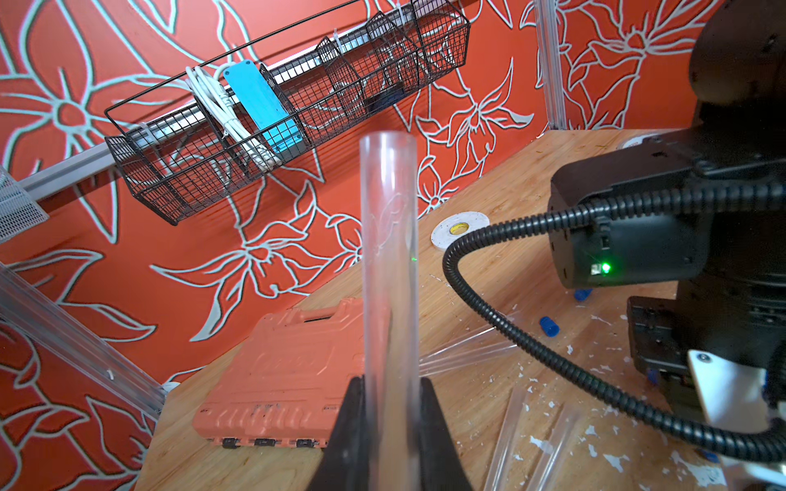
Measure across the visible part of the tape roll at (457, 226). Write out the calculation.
Physical size ≈ 11.9 cm
Edge pixels: (432, 242), (482, 213)
Size in pixels = √((482 − 432)² + (242 − 213)²) = 58 px
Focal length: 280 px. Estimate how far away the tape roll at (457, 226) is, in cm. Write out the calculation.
Depth = focal length × physical size ÷ size in pixels = 280 × 11.9 ÷ 58 = 57.4 cm
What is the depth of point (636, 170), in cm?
13.3
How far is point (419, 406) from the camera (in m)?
0.08
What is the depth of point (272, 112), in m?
0.42
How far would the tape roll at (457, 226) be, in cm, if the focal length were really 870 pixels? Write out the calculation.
Depth = focal length × physical size ÷ size in pixels = 870 × 11.9 ÷ 58 = 178.5 cm
